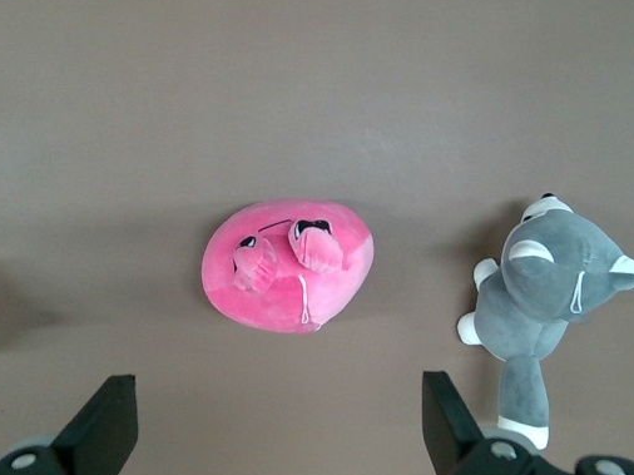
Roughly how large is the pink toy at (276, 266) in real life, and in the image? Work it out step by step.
Actual span ≈ 18.1 cm
Edge pixels: (202, 266), (370, 266)
Span in pixels = 370 - 202 = 168 px
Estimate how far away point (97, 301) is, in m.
0.613
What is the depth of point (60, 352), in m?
0.615
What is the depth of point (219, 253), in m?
0.504
